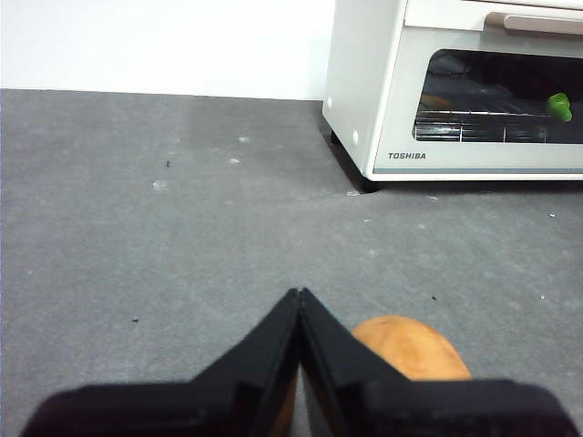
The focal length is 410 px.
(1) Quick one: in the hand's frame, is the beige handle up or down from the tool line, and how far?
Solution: Up by 10.4 centimeters
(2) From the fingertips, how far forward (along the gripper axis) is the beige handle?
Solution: 27.7 centimeters
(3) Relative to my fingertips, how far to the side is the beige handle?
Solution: Right by 17.8 centimeters
